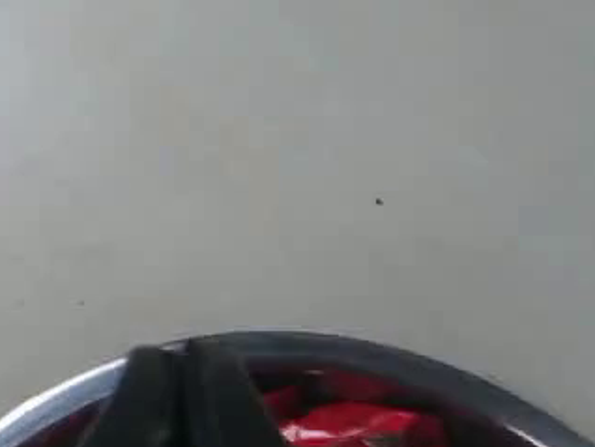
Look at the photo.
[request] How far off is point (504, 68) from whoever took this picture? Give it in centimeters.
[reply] 27.8cm
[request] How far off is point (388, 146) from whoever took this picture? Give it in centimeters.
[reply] 27.5cm
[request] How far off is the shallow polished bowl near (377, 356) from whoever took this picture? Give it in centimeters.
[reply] 22.8cm
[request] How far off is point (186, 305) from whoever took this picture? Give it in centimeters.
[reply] 26.7cm
